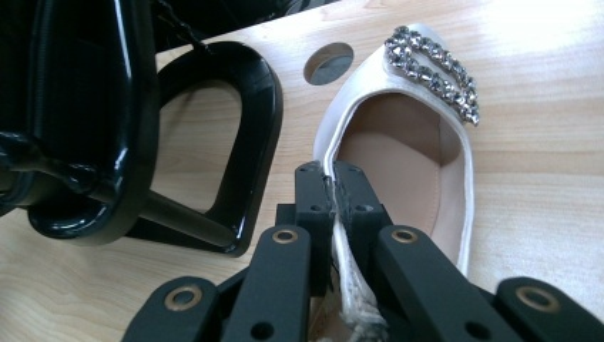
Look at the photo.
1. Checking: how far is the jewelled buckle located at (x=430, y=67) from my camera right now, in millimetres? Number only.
144
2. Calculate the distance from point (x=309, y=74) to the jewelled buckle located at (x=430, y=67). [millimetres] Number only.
166
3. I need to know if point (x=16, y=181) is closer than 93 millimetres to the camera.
No
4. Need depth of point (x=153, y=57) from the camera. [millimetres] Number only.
164
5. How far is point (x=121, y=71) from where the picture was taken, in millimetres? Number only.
156
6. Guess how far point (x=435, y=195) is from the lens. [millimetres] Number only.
174
